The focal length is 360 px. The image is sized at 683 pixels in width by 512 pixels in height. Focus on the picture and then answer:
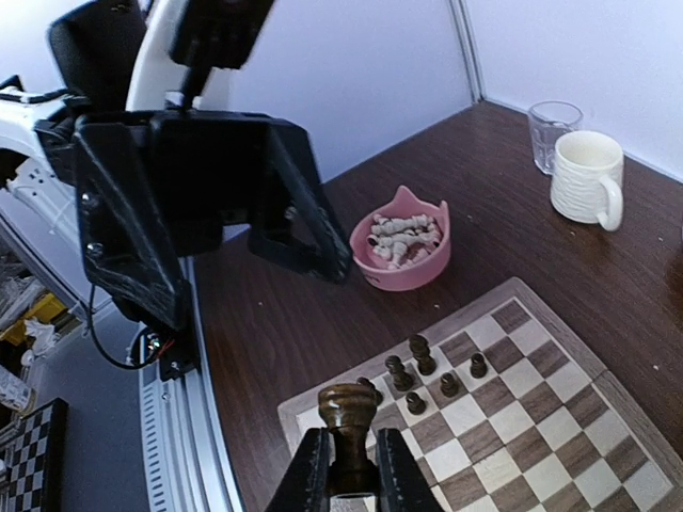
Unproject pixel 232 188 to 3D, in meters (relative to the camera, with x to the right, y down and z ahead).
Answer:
(-0.055, -0.031, 0.165)

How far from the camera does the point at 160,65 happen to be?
0.134 metres

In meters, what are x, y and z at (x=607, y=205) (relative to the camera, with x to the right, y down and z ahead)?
(0.307, -0.056, 0.347)

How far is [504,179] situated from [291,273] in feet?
1.150

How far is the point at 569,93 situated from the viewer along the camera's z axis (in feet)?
1.720

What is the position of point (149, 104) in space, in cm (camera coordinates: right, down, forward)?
(-9.4, -7.1, 14.5)

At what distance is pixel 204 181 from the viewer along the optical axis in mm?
154

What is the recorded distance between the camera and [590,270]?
1.146ft

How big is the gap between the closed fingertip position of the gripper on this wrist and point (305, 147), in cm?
12.0

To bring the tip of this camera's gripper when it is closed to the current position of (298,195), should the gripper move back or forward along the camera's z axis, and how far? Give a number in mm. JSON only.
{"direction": "forward", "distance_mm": 50}

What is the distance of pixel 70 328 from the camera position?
641 mm

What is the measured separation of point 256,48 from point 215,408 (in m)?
0.558

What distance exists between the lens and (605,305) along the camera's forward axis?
1.029 feet

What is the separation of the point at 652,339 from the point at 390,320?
29.3 cm

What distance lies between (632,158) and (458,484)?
1.775ft

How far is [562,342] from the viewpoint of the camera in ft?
0.934

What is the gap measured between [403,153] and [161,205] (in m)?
0.569

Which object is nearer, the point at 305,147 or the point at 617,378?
the point at 305,147

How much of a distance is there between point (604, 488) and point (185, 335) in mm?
532

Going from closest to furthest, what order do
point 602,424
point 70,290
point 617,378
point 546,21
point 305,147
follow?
point 305,147
point 602,424
point 617,378
point 546,21
point 70,290

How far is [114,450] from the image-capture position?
382 millimetres

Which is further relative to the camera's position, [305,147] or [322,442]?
[305,147]

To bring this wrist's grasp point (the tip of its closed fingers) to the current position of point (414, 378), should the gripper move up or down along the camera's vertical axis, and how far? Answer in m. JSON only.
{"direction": "down", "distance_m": 0.062}

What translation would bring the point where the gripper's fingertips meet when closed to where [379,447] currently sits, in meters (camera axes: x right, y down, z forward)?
(0.006, -0.007, -0.012)

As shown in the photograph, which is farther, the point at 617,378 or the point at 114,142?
the point at 617,378

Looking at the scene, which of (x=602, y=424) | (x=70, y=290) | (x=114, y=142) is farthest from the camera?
(x=70, y=290)

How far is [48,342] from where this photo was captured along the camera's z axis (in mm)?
628
